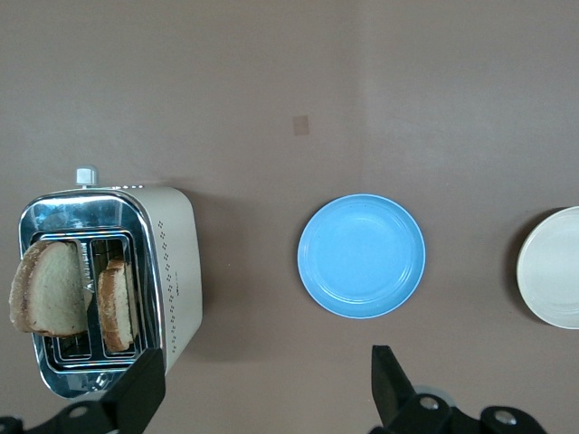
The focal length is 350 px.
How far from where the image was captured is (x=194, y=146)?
552 millimetres

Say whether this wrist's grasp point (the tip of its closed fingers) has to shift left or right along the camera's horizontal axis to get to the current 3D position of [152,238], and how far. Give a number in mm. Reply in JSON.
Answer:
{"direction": "left", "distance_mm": 148}

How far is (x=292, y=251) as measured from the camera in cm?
57.0

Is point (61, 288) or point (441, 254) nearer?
point (61, 288)

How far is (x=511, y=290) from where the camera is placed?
1.873 ft

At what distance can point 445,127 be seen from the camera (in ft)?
1.778

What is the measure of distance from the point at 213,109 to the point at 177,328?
0.327 m

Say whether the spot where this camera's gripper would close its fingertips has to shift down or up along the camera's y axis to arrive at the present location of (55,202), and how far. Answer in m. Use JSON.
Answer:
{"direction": "up", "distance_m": 0.082}

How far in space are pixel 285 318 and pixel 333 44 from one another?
0.440 meters

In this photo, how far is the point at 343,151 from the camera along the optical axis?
549 mm

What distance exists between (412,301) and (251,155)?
35.3cm

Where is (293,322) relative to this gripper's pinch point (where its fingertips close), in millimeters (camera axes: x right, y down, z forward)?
(12, 107, 420)

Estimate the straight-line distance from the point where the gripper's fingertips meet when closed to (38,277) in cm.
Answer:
31.4

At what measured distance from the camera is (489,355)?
58.5 centimetres

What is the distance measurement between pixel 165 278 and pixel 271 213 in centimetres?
20.5

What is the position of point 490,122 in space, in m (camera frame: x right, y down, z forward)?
(0.308, -0.153, 0.540)

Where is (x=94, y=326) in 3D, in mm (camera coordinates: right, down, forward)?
(-230, 123, 404)

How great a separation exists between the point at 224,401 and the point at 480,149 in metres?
0.595

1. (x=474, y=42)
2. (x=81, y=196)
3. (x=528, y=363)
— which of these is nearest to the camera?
(x=81, y=196)

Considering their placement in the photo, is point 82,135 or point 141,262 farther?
point 82,135

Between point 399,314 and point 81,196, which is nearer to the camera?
point 81,196

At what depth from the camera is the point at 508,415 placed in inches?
3.70

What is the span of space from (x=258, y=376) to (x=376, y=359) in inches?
20.15

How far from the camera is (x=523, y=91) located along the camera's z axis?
0.533 m

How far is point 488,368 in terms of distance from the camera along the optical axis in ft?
1.926

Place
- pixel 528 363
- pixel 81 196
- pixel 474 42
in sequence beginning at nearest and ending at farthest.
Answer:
pixel 81 196 → pixel 474 42 → pixel 528 363

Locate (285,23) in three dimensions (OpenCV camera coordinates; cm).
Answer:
(-1.1, -29.8, 52.7)
